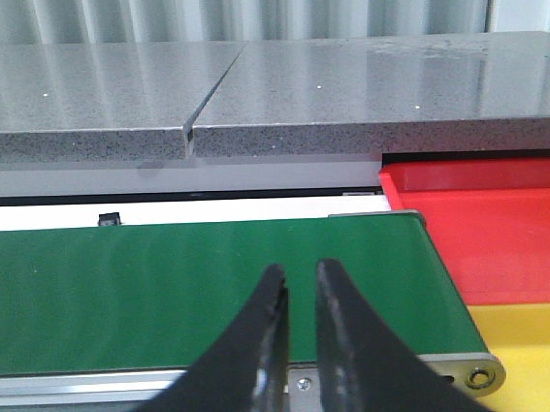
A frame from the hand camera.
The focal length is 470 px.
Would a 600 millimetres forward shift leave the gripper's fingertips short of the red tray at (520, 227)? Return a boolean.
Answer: false
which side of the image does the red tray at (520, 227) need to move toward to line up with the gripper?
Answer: left
